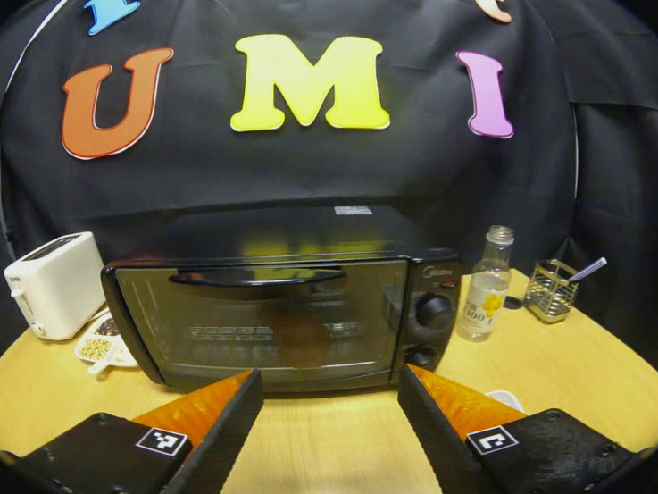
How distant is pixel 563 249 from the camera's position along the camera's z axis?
749 mm

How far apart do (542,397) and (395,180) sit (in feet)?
1.776

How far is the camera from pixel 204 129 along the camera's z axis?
0.495 meters

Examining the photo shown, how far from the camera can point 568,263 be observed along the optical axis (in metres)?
0.725

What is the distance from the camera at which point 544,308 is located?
379mm

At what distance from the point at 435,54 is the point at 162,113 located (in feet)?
2.165

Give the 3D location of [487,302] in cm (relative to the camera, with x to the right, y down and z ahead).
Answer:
(21.2, 8.3, 33.2)

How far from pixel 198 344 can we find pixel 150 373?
0.099m

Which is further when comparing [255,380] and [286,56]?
[286,56]

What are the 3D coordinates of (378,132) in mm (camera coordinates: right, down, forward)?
(104, -280, 563)

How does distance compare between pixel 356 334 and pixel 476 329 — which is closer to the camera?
pixel 356 334

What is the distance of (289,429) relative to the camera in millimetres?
238

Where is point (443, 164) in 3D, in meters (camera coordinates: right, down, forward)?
(0.267, -0.221, 0.607)

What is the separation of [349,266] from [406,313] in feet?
0.240

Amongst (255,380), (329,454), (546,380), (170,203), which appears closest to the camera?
(255,380)

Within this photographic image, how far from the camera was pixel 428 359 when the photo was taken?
10.13 inches

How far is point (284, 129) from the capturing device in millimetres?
529

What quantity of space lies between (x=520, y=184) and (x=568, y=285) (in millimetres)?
438

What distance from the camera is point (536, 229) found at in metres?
0.715

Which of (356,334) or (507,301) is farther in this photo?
(507,301)

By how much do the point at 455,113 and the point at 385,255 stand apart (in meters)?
0.581

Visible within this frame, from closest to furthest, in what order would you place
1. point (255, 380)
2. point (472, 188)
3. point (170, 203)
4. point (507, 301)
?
point (255, 380), point (507, 301), point (170, 203), point (472, 188)

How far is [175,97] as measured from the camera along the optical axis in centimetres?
45.7
